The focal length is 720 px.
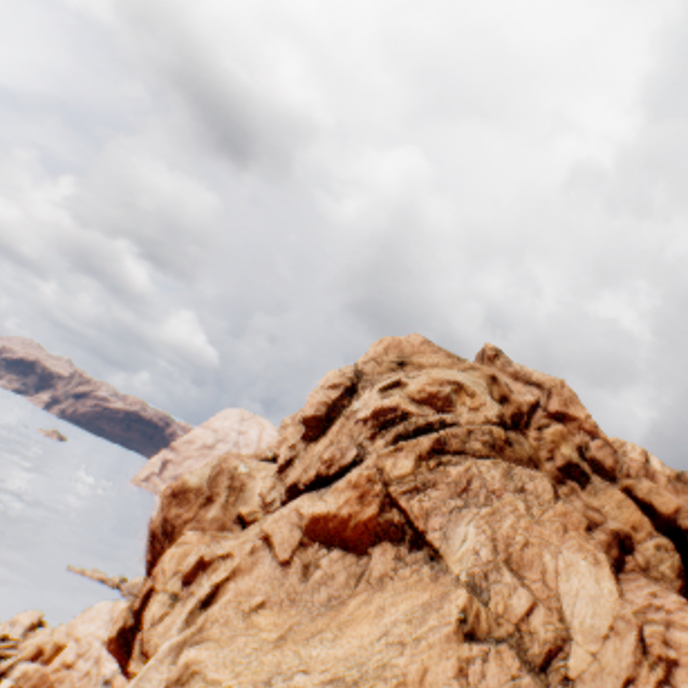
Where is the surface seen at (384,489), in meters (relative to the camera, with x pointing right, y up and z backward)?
(2.28, -6.95, -34.71)

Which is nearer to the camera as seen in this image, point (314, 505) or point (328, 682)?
point (328, 682)

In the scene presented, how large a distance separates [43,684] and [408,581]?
39891mm

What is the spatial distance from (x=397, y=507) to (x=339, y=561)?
3.45 metres

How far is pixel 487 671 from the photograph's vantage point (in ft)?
95.9

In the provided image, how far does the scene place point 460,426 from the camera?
123 ft

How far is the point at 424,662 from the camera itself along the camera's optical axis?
28931 mm

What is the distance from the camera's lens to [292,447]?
131 ft

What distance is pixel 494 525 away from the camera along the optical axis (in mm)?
33549

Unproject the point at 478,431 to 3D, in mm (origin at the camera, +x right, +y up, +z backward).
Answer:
(7302, -4756, -37301)

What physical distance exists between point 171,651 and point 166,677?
956 mm

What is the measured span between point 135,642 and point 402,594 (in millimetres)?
16261

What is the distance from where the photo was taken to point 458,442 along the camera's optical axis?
36.6 metres

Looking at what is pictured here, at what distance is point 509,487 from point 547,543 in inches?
120

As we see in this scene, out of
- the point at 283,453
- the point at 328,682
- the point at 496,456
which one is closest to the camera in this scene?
the point at 328,682

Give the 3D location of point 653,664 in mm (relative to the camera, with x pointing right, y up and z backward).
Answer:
(14051, -14441, -32136)

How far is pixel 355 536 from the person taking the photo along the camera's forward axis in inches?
1359

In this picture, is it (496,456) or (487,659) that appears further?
(496,456)

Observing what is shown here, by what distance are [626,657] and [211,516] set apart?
28.4 metres

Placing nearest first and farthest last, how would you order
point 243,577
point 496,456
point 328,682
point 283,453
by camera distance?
point 328,682
point 243,577
point 496,456
point 283,453

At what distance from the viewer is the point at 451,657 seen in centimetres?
2924

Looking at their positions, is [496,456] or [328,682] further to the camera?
[496,456]

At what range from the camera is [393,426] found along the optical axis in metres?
37.1
